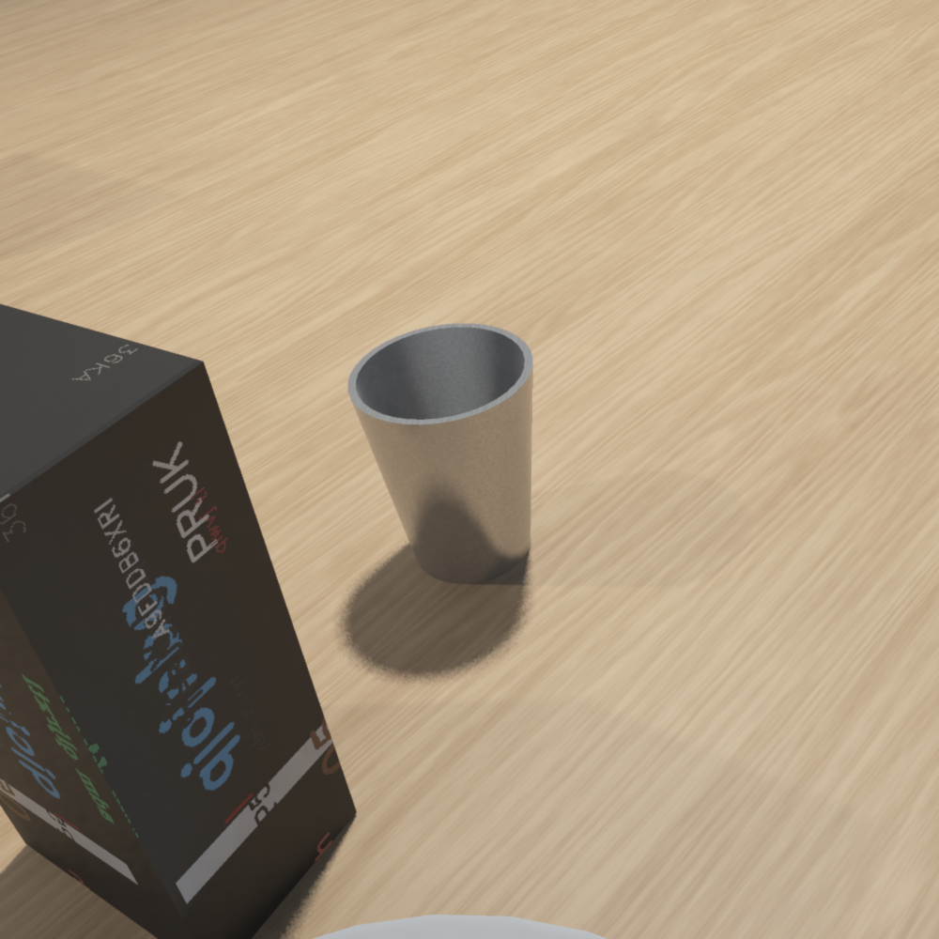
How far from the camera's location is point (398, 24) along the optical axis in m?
1.130

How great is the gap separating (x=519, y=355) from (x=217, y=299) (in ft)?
1.058

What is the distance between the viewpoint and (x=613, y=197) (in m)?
0.703

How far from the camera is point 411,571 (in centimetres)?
43.9

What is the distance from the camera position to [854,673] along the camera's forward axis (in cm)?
36.5

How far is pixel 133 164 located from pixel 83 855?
2.307ft

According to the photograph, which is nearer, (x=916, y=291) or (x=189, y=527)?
(x=189, y=527)

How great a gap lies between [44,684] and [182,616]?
0.117ft

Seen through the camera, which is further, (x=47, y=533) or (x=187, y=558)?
(x=187, y=558)

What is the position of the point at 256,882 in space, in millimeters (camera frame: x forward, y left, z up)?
(314, 62, -120)

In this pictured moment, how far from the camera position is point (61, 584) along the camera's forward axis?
0.231 meters

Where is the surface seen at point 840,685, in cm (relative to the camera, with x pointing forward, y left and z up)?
(36.2, -12.4, -7.2)

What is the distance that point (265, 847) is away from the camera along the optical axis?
31.3 cm

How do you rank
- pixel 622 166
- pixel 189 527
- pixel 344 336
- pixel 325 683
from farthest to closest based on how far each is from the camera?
pixel 622 166 → pixel 344 336 → pixel 325 683 → pixel 189 527

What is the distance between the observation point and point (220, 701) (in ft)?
0.923

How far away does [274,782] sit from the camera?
1.013ft

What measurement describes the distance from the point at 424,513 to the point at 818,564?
15.0 cm

